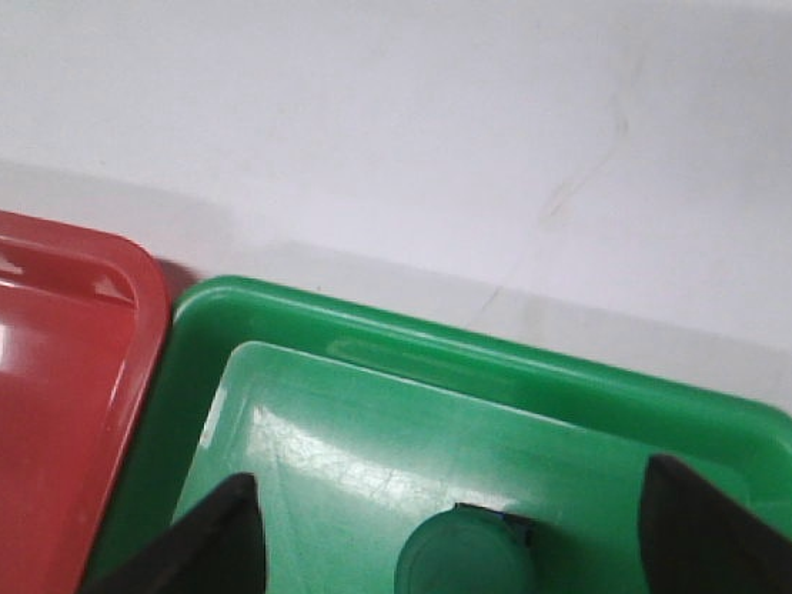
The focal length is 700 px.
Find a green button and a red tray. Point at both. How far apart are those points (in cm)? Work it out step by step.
Green button: pixel (465, 567), depth ~ 18.7 cm
Red tray: pixel (79, 293), depth ~ 30.5 cm
Offset across the image ~ 18.1 cm
Depth offset = 30.5 - 18.7 = 11.8 cm
Straight-line distance = sqrt(offset across the image**2 + depth offset**2) = sqrt(18.1**2 + 11.8**2) = 21.6 cm
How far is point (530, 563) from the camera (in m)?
0.189
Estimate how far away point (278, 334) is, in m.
0.283
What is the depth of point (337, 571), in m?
0.267
